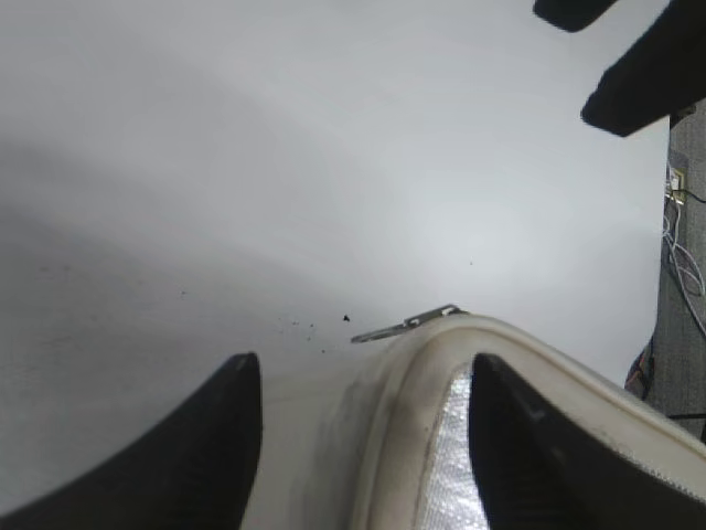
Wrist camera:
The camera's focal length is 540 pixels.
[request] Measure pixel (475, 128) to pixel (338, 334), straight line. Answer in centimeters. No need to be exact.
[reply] roughly 18 centimeters
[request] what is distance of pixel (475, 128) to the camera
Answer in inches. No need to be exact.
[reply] Maybe 14 inches.
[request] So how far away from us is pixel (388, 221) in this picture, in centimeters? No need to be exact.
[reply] Approximately 31 centimeters.
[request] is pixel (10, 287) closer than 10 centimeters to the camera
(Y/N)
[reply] N.
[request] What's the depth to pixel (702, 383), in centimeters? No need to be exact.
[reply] It's about 137 centimeters away.
